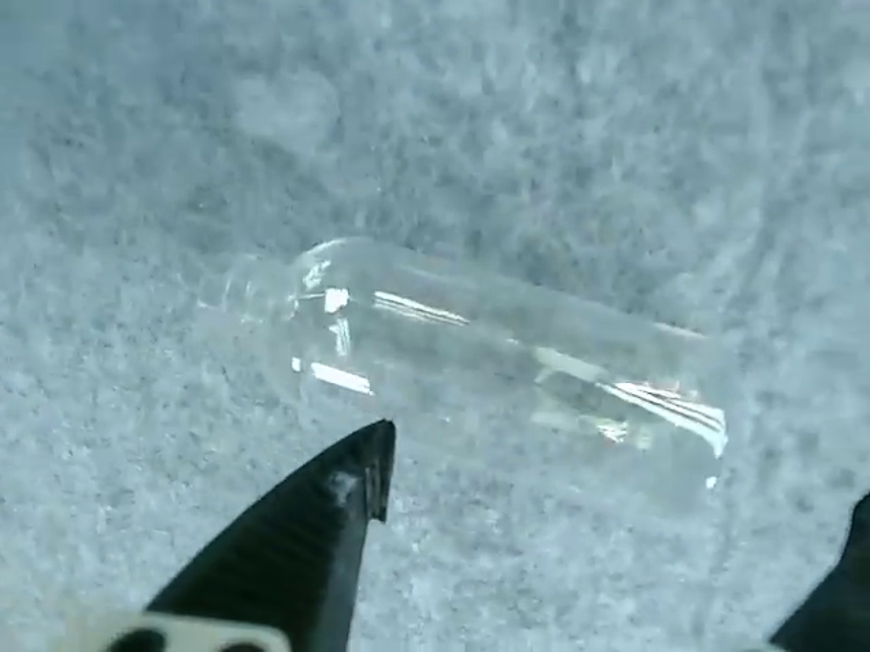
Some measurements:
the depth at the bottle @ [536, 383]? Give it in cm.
It's 15.3 cm away.
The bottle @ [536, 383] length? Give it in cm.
Roughly 13.8 cm at its longest.
